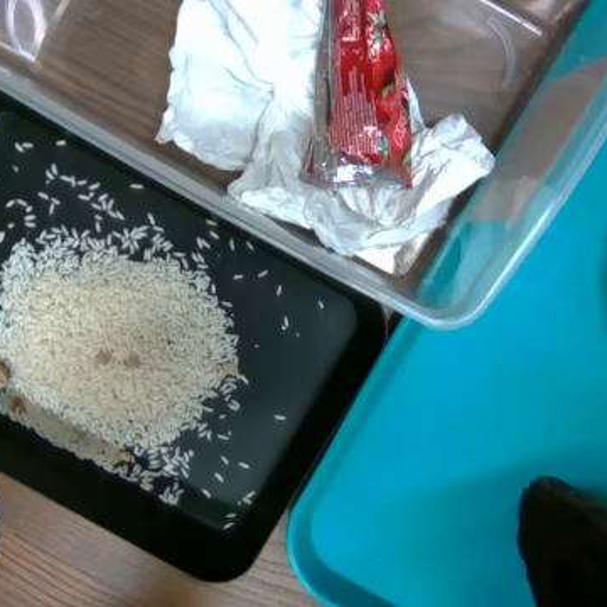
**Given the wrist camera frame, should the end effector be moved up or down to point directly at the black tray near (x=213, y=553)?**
Down

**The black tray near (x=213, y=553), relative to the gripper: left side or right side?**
Left

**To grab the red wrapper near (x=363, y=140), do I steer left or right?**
Right

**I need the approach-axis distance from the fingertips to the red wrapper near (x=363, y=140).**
0.194 metres

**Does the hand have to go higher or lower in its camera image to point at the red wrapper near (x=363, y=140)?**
Up

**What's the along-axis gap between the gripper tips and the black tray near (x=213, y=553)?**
0.158 metres

